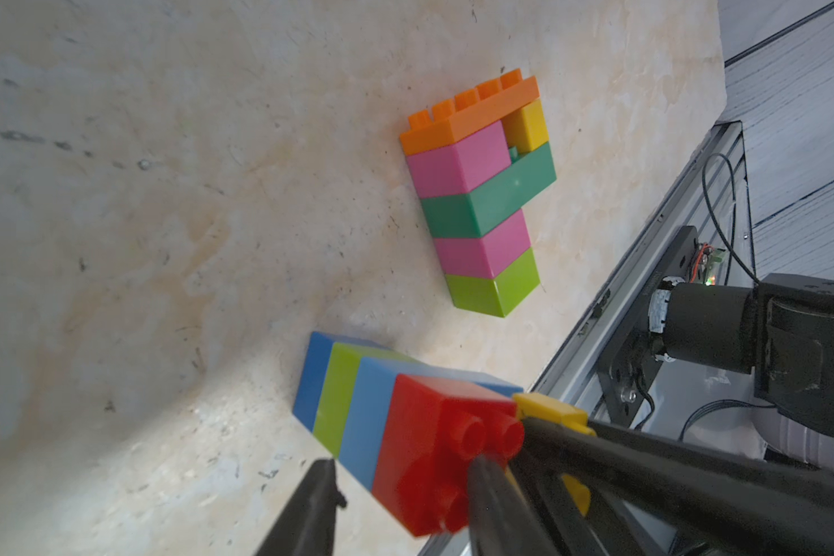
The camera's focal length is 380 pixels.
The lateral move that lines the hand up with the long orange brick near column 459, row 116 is 2.6 cm to the right.
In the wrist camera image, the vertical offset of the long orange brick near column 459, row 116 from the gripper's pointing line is 6.7 cm up.
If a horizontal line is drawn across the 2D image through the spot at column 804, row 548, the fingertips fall above it.
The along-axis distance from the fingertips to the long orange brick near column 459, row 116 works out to 8.7 cm.
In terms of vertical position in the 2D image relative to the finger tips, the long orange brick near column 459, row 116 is further up.
